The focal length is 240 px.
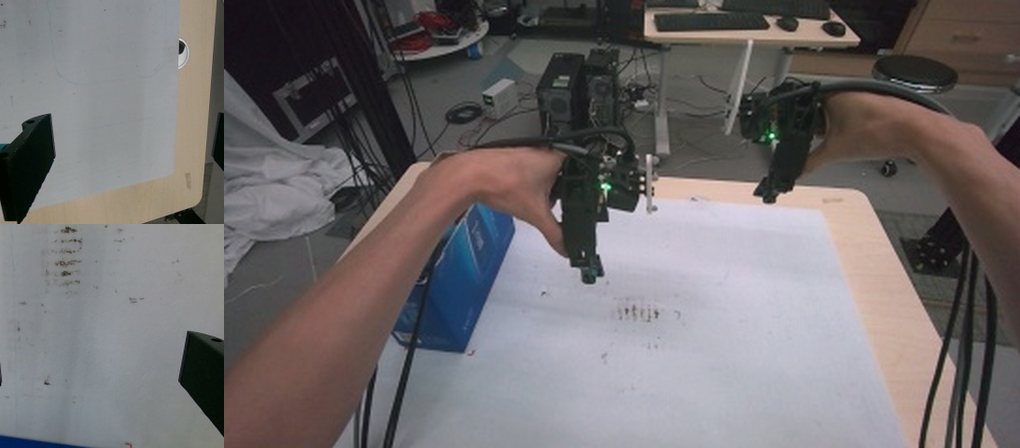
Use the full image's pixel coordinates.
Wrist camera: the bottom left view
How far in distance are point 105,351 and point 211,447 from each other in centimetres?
18.6

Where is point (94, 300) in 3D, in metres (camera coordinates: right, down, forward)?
(-0.021, -0.040, 0.273)

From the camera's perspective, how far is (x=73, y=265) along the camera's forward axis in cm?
26.2

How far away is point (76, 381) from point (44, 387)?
43 mm

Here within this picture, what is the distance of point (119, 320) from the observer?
0.918 ft

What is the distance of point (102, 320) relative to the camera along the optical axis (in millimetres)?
278

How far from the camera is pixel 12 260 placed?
0.837 feet

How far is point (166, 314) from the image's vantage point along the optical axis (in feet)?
0.926

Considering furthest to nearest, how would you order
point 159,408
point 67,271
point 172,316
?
point 159,408, point 172,316, point 67,271

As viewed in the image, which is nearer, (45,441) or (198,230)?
(198,230)

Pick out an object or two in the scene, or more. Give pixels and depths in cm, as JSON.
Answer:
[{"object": "white sheet", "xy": [100, 344], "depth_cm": 28.5}, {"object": "smudges", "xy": [66, 255], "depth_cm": 25.9}]

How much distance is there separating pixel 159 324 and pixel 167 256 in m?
0.075

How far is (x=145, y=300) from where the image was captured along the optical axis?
277 mm

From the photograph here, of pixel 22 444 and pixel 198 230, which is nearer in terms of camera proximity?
pixel 198 230

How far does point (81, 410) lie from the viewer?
30.3 cm

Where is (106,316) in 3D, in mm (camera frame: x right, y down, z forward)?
(-7, -23, 278)

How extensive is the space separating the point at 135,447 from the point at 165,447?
0.039 metres

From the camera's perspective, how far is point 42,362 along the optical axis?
0.284 meters
